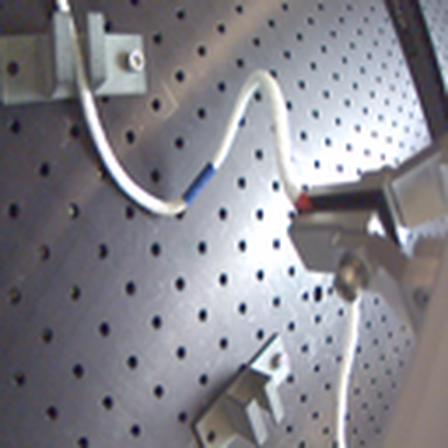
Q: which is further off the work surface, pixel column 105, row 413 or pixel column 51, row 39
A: Pixel column 51, row 39.
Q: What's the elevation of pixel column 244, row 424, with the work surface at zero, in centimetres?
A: 1.9 cm.
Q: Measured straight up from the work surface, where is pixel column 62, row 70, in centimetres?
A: 2.6 cm.
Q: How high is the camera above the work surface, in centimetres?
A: 20.9 cm.
